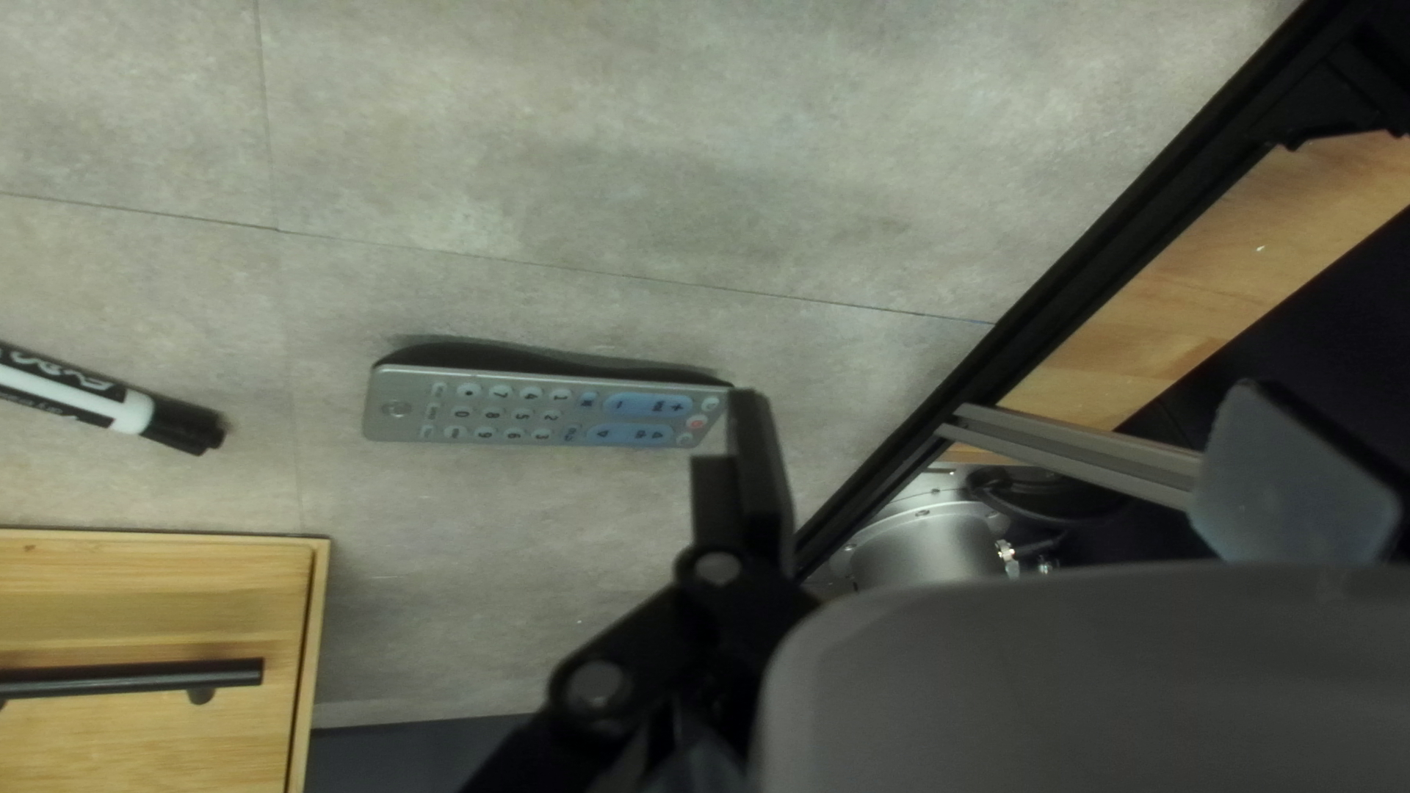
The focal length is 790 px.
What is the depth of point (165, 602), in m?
0.380
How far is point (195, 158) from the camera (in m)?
0.234
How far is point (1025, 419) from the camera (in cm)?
35.7
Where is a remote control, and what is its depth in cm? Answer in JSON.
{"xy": [457, 392], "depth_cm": 30.3}
